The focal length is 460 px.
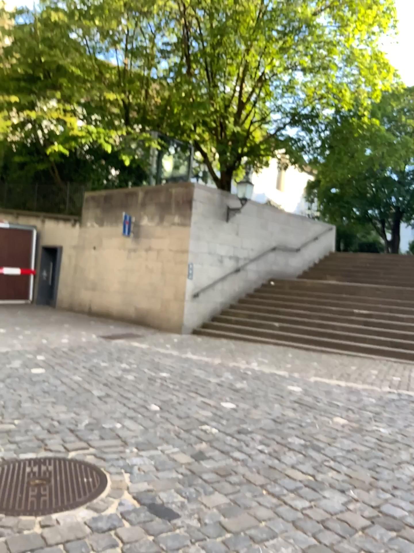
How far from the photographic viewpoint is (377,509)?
2707 mm

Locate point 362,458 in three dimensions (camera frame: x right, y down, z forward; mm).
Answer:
(1187, 1423, 3529)

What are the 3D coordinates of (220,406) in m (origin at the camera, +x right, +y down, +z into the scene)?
(0.14, 1.39, 4.78)

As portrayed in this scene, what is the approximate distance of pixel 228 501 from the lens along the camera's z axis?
2711mm

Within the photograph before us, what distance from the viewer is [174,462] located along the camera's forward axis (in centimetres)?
327

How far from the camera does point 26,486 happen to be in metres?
2.67

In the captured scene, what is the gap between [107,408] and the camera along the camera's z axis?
447cm

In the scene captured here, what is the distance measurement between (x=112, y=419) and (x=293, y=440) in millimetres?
1595

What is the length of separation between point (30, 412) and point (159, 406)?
3.99ft

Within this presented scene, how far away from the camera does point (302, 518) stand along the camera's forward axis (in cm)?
256

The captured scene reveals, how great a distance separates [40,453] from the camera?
129 inches

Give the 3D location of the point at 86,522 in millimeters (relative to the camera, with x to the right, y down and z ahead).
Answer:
(-597, 1253, 2309)

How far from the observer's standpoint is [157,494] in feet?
8.92

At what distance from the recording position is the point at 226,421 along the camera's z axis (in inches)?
169
